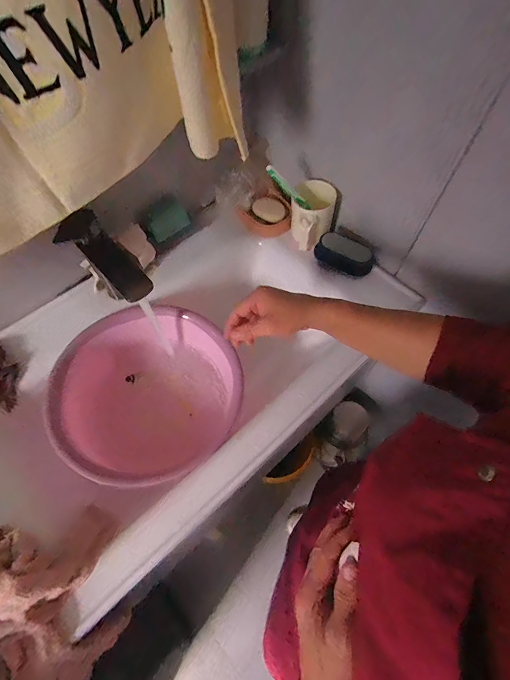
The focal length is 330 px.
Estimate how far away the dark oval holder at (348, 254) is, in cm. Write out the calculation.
Edges: (316, 244), (374, 266)
Real span ≈ 11.6 cm
Span in pixels = √((374 - 316)² + (266 - 244)²) = 62 px
Distance = focal length × real span / span in pixels = 330 × 11.6 / 62 = 61.7 cm
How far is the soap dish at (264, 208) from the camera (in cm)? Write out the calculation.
Edges: (237, 214), (291, 214)
Real span ≈ 10.9 cm
Span in pixels = 291 - 237 = 54 px
Distance = focal length × real span / span in pixels = 330 × 10.9 / 54 = 66.6 cm
